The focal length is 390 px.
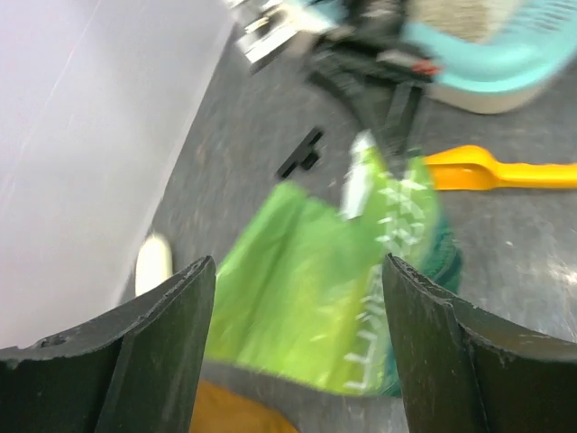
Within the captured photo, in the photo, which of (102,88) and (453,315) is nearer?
(453,315)

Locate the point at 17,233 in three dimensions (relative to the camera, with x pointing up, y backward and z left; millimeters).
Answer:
(-24, -559, 381)

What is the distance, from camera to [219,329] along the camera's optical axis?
0.242 m

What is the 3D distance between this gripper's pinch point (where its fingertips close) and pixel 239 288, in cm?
10.9

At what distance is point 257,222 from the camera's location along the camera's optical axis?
265 mm

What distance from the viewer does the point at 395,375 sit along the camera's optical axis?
0.318 m

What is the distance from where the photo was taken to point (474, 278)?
1.474ft

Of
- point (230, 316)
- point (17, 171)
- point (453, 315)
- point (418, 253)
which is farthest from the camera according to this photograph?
point (17, 171)

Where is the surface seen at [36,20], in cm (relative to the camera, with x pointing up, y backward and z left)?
(26.5, -53.5, 34.0)

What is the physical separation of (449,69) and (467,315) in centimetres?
42.8

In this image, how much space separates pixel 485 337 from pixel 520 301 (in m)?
0.415

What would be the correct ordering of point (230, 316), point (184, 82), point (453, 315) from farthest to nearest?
point (184, 82)
point (230, 316)
point (453, 315)

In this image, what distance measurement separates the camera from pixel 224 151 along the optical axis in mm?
696

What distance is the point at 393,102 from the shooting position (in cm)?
32.3

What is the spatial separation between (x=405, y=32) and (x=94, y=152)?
1.710ft

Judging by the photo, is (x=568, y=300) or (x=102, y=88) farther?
(x=102, y=88)

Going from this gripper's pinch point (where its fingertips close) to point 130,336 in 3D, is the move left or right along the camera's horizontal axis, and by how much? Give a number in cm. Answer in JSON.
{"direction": "left", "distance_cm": 3.6}

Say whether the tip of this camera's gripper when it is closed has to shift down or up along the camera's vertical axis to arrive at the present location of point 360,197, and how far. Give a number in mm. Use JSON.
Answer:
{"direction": "up", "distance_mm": 34}

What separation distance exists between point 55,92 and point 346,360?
1.815 feet

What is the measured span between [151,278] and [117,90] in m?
0.312

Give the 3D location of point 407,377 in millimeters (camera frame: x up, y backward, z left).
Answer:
(-49, -116, -36)

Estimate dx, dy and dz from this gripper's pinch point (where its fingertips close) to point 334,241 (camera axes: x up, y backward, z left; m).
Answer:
(0.001, -0.135, -0.029)

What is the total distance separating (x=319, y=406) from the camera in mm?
478

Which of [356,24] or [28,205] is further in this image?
[28,205]

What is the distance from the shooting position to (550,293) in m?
0.410

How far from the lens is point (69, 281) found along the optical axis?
0.633 metres
